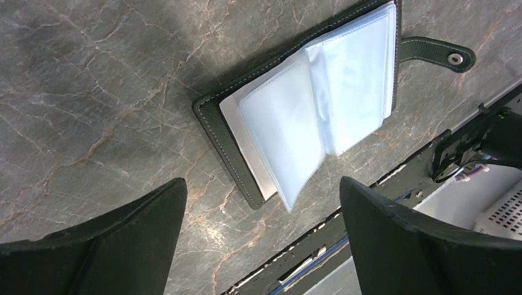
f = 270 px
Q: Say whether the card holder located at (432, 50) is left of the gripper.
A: No.
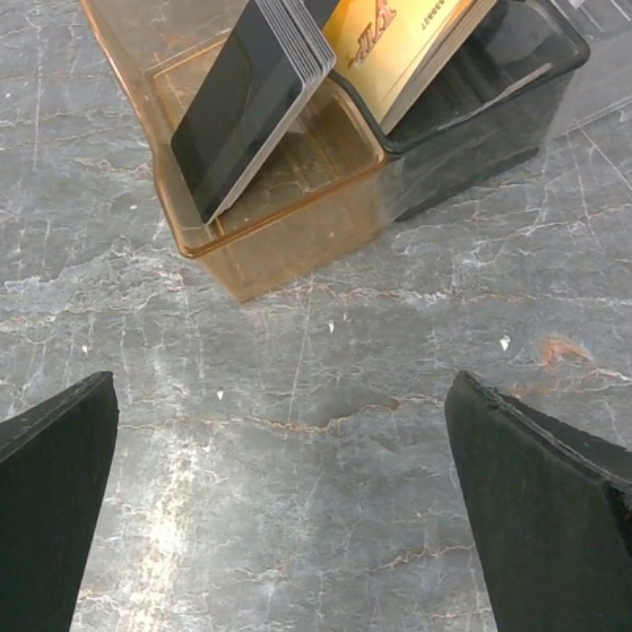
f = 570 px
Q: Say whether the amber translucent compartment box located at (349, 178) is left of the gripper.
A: No.
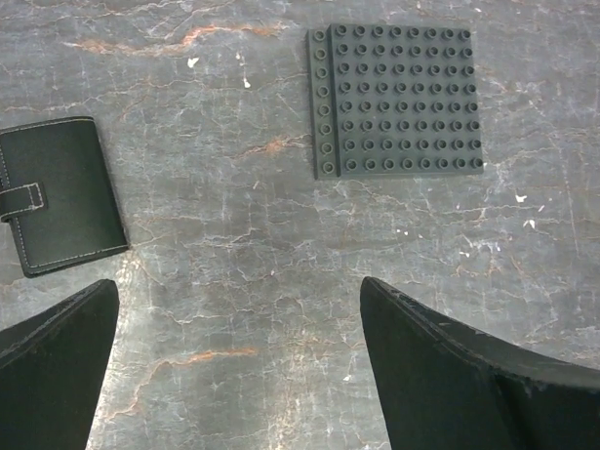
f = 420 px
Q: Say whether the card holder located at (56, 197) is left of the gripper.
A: Yes.
